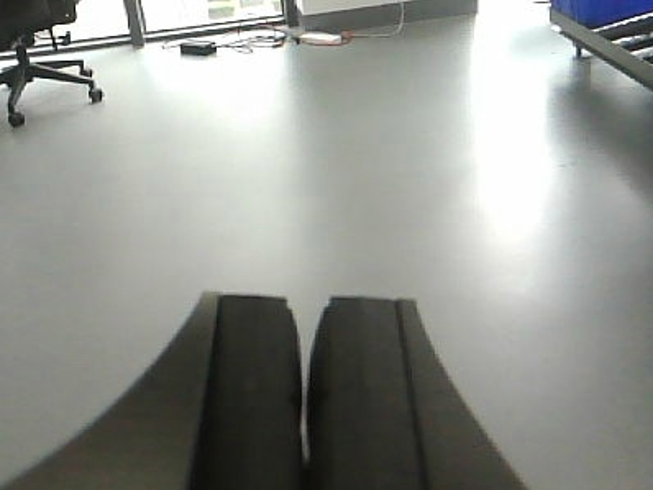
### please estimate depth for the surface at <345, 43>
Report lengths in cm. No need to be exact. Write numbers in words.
Three hundred seventy-eight centimetres

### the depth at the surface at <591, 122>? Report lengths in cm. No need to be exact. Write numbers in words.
Two hundred seventy-one centimetres

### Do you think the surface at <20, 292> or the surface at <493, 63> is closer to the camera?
The surface at <20, 292>

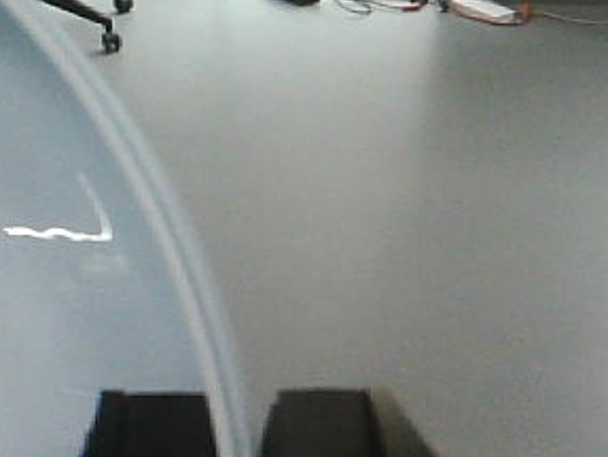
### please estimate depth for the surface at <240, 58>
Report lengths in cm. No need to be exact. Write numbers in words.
Three hundred one centimetres

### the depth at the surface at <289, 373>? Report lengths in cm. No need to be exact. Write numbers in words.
One hundred seventy-three centimetres

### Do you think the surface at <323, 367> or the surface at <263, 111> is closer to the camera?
The surface at <323, 367>

